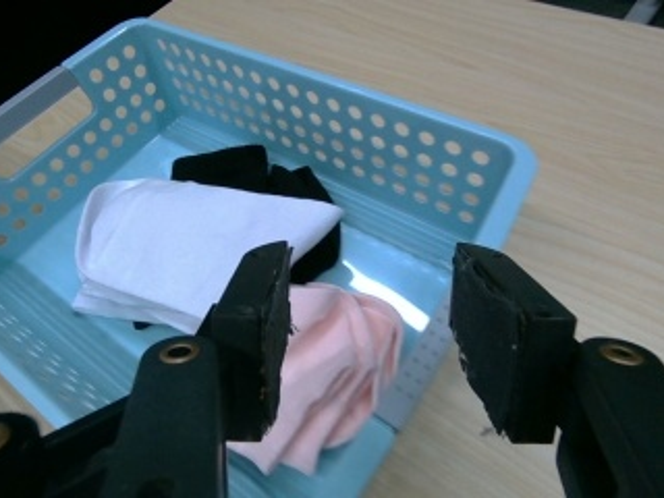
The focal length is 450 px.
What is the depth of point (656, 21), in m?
1.37
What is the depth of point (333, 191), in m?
0.31
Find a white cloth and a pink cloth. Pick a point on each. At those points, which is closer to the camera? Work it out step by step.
White cloth: pixel (169, 233), depth ~ 25.8 cm
Pink cloth: pixel (345, 341), depth ~ 22.4 cm
Comparison: 22.4 < 25.8
Closer to the camera: pink cloth
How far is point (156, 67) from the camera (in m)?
0.34
